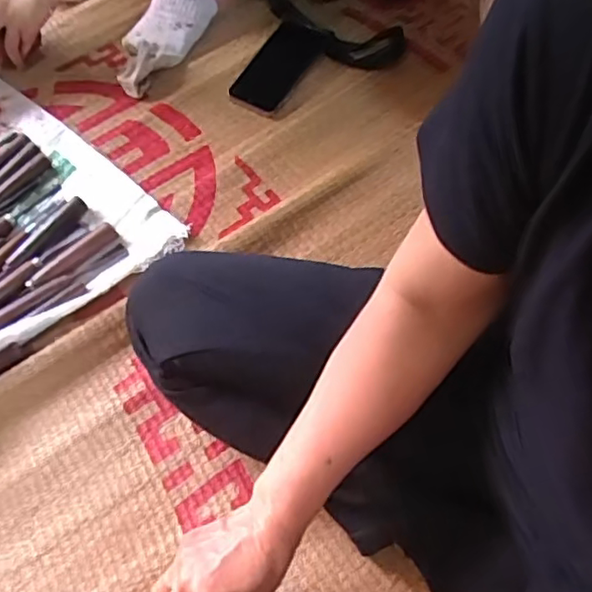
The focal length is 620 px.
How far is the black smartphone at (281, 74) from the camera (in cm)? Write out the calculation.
Opposite edges: (309, 28), (247, 106)
Real span across the line of sight ≈ 13.6 cm
Span in pixels = √((309 − 247)² + (106 − 28)²) = 100 px
Depth = focal length × real span ÷ span in pixels = 620 × 13.6 ÷ 100 = 84.3 cm
